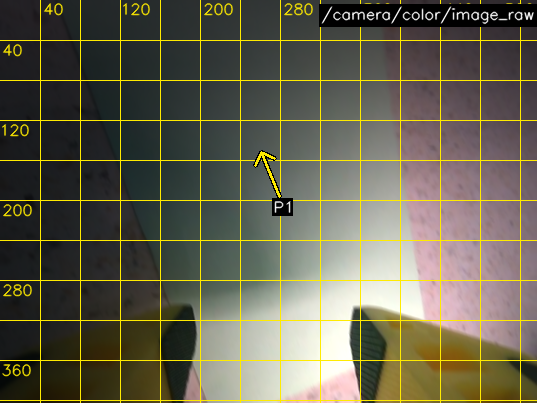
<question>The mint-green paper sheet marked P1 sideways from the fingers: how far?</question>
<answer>0.4 cm left.</answer>
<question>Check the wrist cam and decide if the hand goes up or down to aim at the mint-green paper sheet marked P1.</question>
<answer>Up.</answer>
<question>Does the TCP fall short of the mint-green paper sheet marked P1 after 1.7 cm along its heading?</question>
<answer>Yes.</answer>
